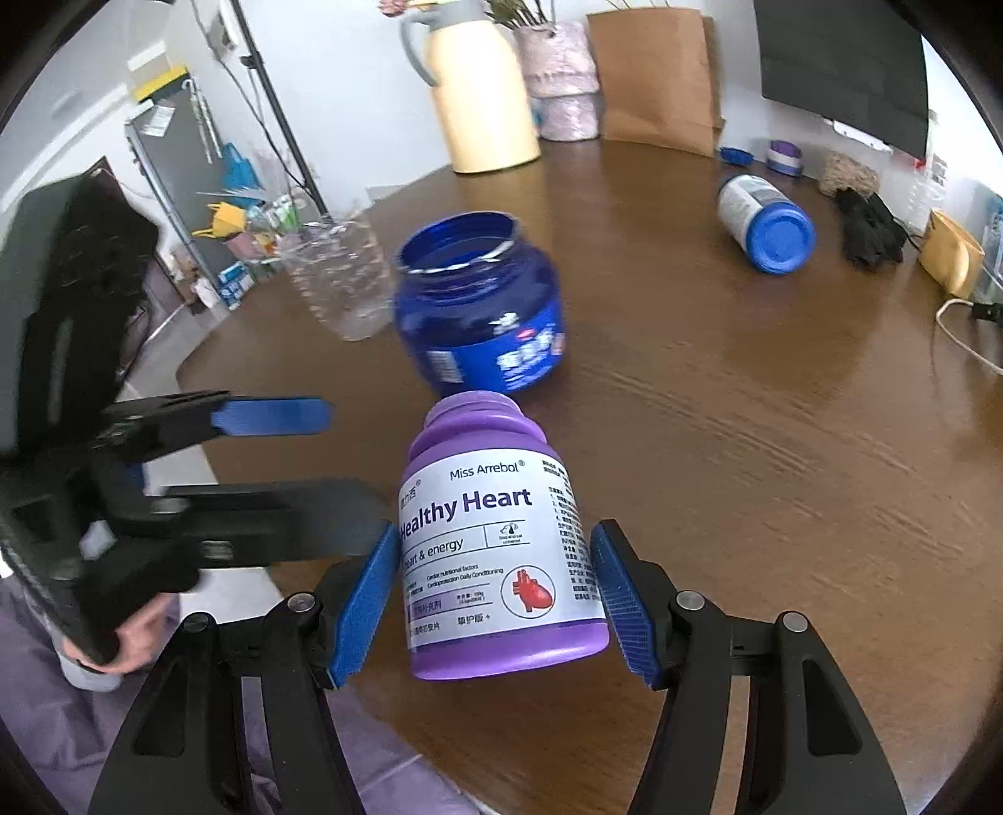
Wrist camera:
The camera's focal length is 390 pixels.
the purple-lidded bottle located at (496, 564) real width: 5.2 cm
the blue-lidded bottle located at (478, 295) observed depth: 16.1 cm
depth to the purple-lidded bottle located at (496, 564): 9.4 cm
